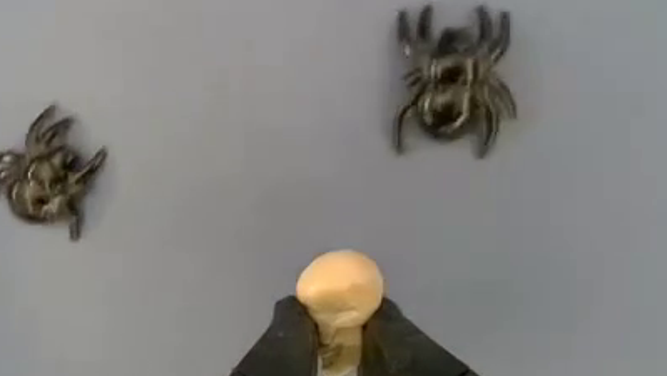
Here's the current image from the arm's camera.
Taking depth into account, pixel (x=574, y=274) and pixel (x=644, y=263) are 1.4 centimetres apart.
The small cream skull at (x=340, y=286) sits 9.7 centimetres from the camera.
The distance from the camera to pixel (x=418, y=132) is 12.1 centimetres.
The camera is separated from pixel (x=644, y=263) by 12.3 centimetres.
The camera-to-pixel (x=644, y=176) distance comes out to 12.1 centimetres.
